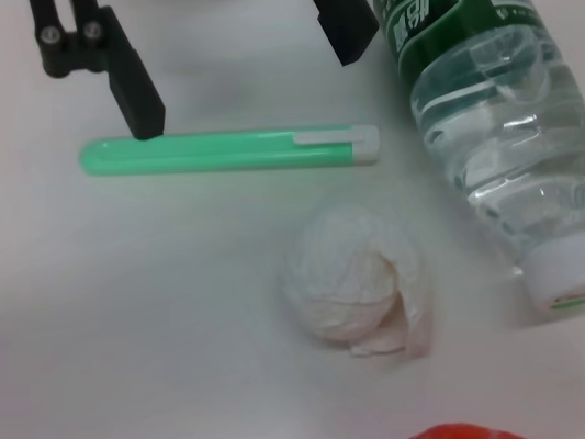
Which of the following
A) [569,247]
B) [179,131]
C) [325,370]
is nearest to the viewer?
[569,247]

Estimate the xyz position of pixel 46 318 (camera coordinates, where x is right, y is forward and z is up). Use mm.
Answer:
(-95, 264, -38)

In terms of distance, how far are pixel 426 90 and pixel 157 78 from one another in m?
0.13

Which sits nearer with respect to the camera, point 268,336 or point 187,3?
point 268,336

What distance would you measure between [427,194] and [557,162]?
63 millimetres

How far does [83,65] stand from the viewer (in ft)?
0.61

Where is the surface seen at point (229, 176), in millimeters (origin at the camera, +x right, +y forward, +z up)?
(-27, 287, 19)

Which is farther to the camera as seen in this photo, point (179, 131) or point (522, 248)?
point (179, 131)

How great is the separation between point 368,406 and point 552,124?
0.12m

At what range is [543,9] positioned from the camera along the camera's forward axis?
1.051ft

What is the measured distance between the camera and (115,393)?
25.0cm

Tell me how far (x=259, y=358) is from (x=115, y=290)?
0.210 ft

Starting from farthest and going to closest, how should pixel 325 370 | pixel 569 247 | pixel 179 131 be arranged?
pixel 179 131, pixel 325 370, pixel 569 247

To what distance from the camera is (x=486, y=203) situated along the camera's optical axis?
0.776 ft

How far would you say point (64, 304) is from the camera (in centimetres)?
26.6

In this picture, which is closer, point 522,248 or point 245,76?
point 522,248

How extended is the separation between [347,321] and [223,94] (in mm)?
132

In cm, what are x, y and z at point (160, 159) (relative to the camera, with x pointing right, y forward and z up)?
(-5.6, 28.4, 2.5)

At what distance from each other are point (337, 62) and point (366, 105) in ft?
0.09

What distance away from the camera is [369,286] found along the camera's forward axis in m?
0.22

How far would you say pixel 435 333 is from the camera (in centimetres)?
25.3

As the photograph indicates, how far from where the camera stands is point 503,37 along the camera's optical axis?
0.24 meters

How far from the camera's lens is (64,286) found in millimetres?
269
